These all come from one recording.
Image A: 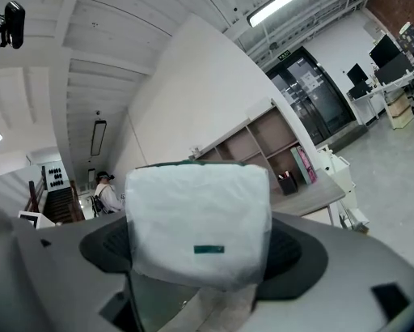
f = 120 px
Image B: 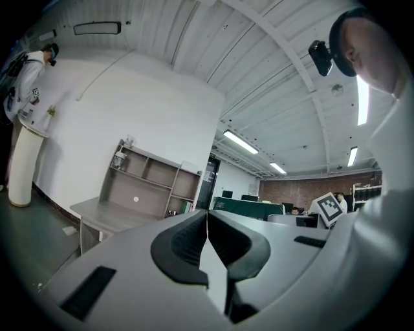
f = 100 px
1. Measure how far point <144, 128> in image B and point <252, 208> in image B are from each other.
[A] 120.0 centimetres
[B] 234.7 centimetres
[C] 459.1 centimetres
A
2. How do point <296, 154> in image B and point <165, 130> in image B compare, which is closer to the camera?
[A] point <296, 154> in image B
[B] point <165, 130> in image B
B
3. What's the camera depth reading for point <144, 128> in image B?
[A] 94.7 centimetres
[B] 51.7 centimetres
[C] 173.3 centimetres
A
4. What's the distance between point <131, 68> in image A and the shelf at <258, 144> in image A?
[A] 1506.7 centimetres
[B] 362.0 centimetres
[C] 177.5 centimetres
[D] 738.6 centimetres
C
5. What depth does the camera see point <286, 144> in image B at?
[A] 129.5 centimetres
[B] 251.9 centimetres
B
